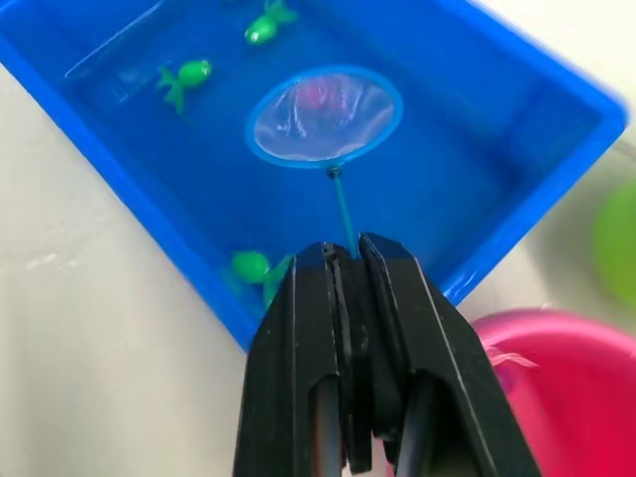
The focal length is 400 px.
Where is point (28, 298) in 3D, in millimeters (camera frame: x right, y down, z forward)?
(-199, 41, 268)

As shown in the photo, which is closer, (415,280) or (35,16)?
(415,280)

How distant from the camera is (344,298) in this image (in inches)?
2.77

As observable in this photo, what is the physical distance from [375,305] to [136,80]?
0.936 ft

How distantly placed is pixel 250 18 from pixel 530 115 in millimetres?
206

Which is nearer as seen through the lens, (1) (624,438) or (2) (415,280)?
(2) (415,280)

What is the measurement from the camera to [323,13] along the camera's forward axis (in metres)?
0.28

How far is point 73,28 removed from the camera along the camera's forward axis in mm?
261

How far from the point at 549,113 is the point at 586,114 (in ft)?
0.06

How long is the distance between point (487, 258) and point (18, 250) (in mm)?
309

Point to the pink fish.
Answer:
(317,94)

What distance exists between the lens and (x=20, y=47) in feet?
0.79

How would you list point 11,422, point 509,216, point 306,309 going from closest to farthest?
point 306,309, point 509,216, point 11,422

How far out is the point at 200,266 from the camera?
0.557ft

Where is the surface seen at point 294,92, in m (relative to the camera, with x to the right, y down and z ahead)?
(-0.013, -0.083, 0.222)

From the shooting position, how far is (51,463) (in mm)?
230

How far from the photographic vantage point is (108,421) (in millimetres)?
238

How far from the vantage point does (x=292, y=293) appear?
0.07 m
